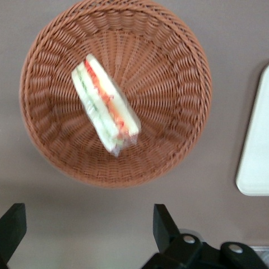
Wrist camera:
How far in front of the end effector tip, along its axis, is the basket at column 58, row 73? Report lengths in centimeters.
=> 21.7 cm.
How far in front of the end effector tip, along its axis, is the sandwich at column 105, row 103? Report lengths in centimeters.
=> 13.9 cm.
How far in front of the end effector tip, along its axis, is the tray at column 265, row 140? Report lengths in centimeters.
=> 25.0 cm.
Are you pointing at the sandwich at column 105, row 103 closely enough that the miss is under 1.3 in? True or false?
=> False.
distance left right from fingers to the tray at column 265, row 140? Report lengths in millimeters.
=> 315 mm right.
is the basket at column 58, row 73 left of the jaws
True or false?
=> True.
